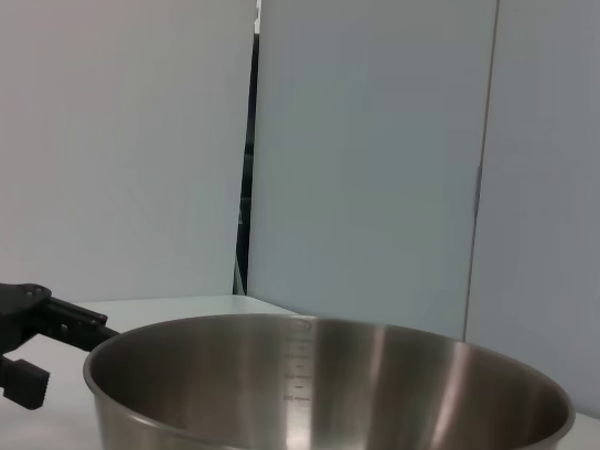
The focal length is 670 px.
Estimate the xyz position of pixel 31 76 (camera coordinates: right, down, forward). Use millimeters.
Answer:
(-328, -181, 832)

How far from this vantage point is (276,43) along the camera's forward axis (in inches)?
37.75

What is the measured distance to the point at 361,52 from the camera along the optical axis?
814mm

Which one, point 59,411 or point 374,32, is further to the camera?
point 374,32

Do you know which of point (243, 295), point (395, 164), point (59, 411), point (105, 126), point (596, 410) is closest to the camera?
point (59, 411)

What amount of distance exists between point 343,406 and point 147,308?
0.544m

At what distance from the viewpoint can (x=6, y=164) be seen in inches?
32.67

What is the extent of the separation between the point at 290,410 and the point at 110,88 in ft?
1.993

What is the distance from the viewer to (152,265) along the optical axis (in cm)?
95.4

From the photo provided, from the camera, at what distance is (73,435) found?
464 millimetres

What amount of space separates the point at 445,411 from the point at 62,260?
63.8 cm

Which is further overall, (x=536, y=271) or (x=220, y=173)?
(x=220, y=173)

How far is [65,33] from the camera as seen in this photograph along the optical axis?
0.848 meters

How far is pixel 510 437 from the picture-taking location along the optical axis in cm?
33.8

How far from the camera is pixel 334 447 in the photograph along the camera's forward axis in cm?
40.4

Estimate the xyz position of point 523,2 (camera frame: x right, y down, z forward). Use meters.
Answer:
(0.208, -0.207, 0.629)

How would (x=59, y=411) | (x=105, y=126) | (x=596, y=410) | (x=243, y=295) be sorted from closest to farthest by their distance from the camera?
(x=59, y=411), (x=596, y=410), (x=105, y=126), (x=243, y=295)

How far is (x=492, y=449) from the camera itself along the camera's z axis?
0.348 metres

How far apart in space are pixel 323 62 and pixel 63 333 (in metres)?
0.555

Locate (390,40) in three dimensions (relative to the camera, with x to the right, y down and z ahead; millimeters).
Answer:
(105, -212, 773)

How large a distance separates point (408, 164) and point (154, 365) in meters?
0.447

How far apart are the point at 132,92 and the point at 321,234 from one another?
1.040ft
